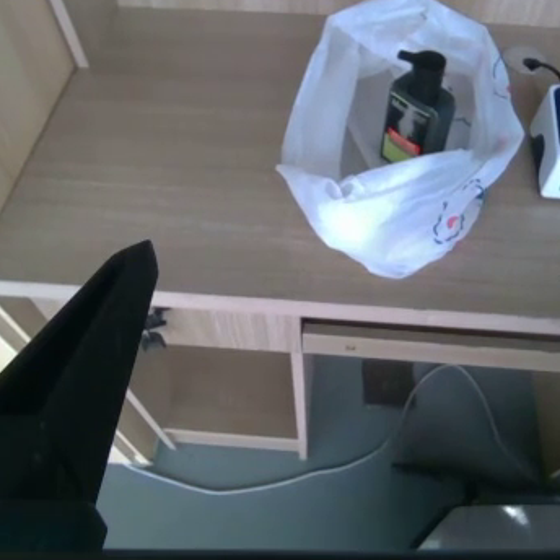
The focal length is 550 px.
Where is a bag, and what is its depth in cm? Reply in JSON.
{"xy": [391, 212], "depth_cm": 43.8}
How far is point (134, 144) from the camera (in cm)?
60.3
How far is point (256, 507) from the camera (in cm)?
103.1
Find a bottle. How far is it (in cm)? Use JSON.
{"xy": [419, 111], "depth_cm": 50.6}
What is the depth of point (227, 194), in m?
0.56
